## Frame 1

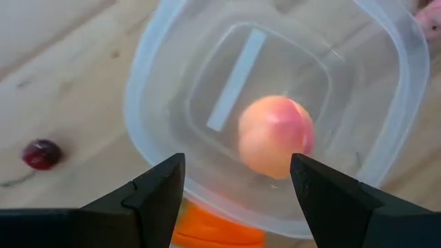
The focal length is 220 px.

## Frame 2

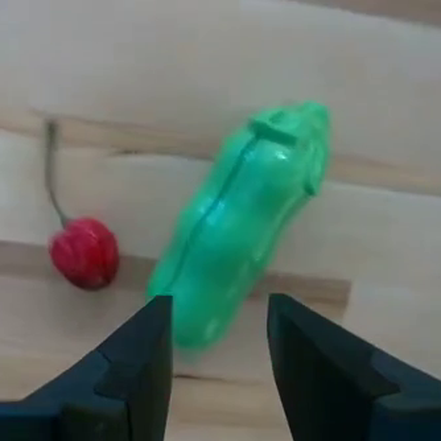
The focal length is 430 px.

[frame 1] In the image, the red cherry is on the left.
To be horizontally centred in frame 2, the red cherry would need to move right.
